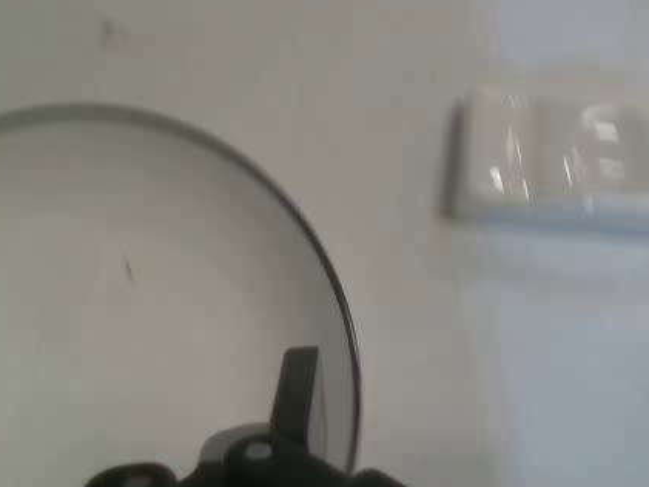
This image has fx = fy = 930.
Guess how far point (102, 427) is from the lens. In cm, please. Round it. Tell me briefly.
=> I'd estimate 32cm.
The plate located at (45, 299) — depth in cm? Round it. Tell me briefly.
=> The plate located at (45, 299) sits about 33cm away.
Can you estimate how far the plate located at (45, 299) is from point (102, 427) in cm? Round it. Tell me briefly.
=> Best guess: 5cm.
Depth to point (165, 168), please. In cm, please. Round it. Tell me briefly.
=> Depth: 32cm.
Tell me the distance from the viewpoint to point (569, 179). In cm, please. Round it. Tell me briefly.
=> Depth: 33cm.
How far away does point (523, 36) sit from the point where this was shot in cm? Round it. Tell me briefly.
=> Roughly 35cm from the viewpoint.
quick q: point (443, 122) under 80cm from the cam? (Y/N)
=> Y
